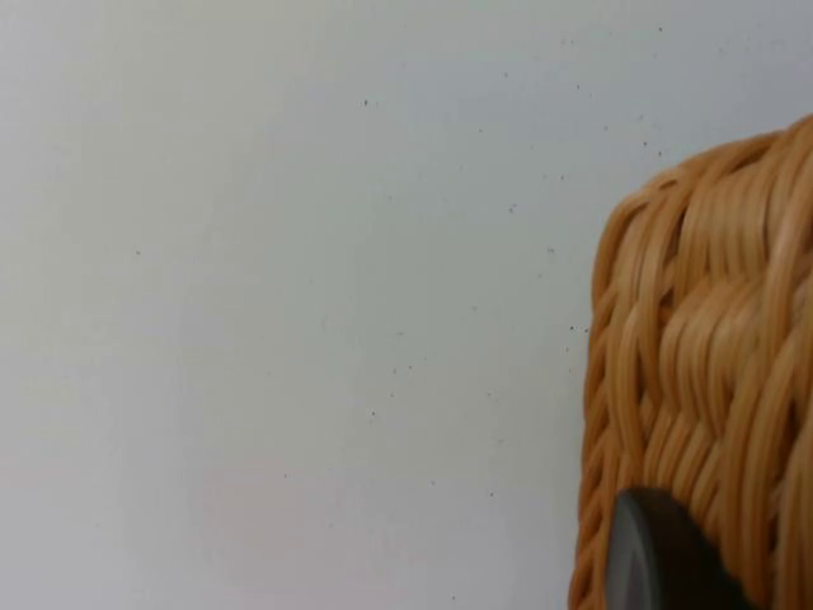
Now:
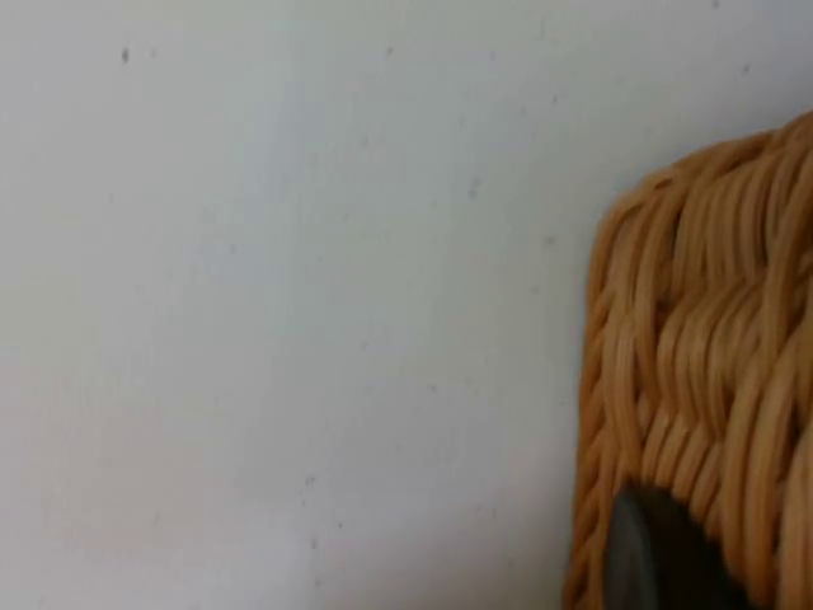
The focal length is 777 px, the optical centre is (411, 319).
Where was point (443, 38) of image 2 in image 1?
[510, 125]
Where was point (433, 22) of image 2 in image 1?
[506, 116]
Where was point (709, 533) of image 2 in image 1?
on the gripper
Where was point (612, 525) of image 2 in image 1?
on the gripper
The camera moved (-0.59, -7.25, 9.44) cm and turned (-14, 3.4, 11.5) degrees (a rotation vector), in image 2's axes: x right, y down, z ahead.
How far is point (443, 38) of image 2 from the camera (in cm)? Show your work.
Match in image 1: (510, 125)
Lens distortion: small
Corrected for the turn = (510, 125) rotated by (14, -3.4, -11.5) degrees = (406, -105)
Parallax in y = -105 - 38 = -143 px
Pixels from centre = -105 - 319 = -424 px
Depth = (focal length * move down - pixels from centre * move ahead) / parallax = (777 * (-7.25) - (-424) * 9.44) / (-143) = (-5633.25 - (-4002.56)) / (-143) = -1630.69 / (-143) = 11.4 cm
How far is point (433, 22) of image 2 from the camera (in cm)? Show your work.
Match in image 1: (506, 116)
Lens distortion: small
Corrected for the turn = (506, 116) rotated by (14, -3.4, -11.5) degrees = (400, -115)
Parallax in y = -115 - 22 = -137 px
Pixels from centre = -115 - 319 = -434 px
Depth = (focal length * move down - pixels from centre * move ahead) / parallax = (777 * (-7.25) - (-434) * 9.44) / (-137) = (-5633.25 - (-4096.96)) / (-137) = -1536.29 / (-137) = 11.2 cm
